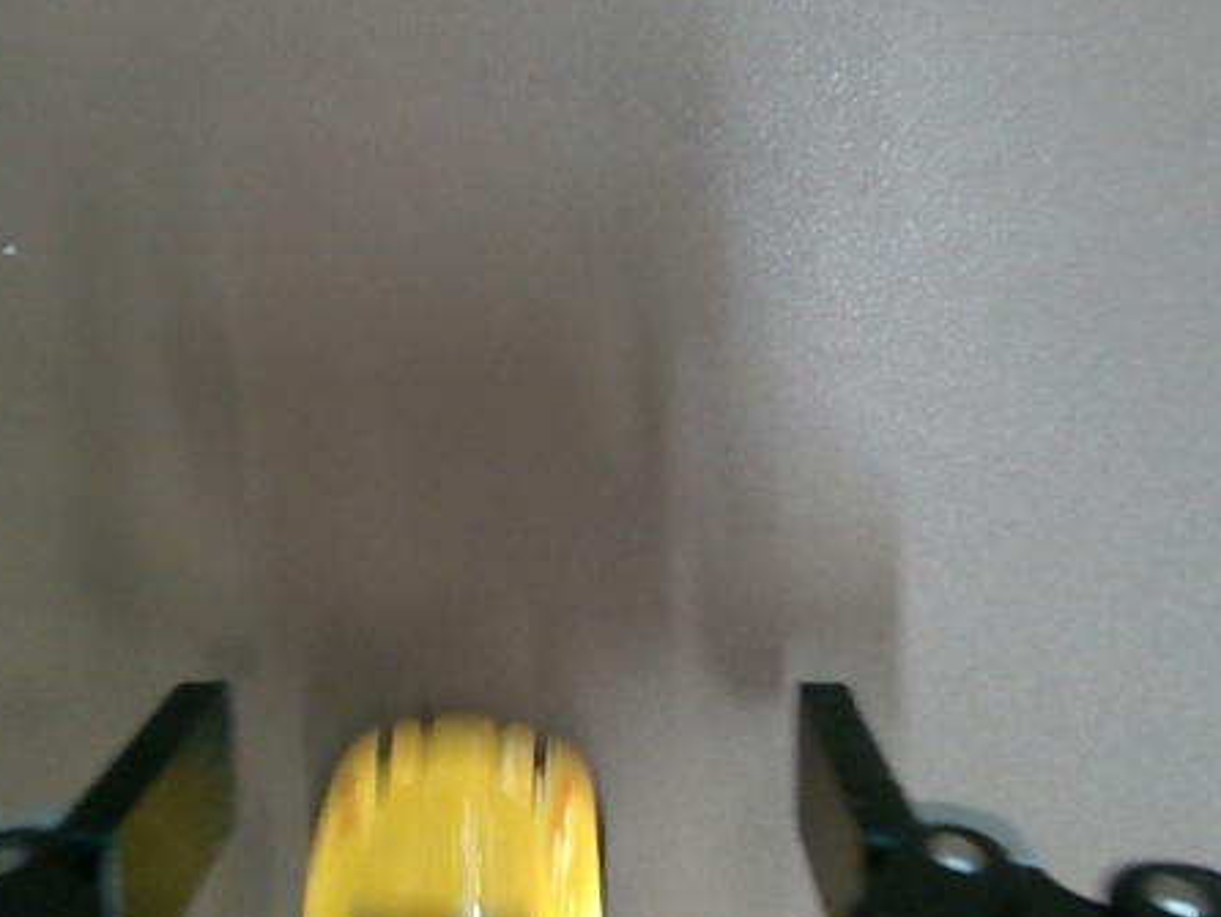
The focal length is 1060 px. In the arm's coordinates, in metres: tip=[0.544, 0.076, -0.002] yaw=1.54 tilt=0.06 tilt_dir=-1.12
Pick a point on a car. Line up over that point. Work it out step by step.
Car: at (458, 836)
Spot straight below the gripper: (518, 691)
Error right in the image: about -0.007 m
Error up in the image: about -0.011 m
Image right, in the arm's axes = (cos(yaw), sin(yaw)) = (cos(1.54), sin(1.54)) = (0.031, 1.000)
Image up, in the arm's axes = (-sin(yaw), cos(yaw)) = (-1.000, 0.031)
Move = error right * image right + error up * image up = -0.007 * (0.031, 1.000) + (-0.011) * (-1.000, 0.031) = (0.011, -0.007) m
Goal = tip + move = (0.544, 0.076) + (0.011, -0.007) = (0.555, 0.069) m
Distance to move = sqrt(0.011^2 + (-0.007)^2) = 0.013 m
Lined up before the move (within 0.02 m)? 0.013 < 0.02, so yes
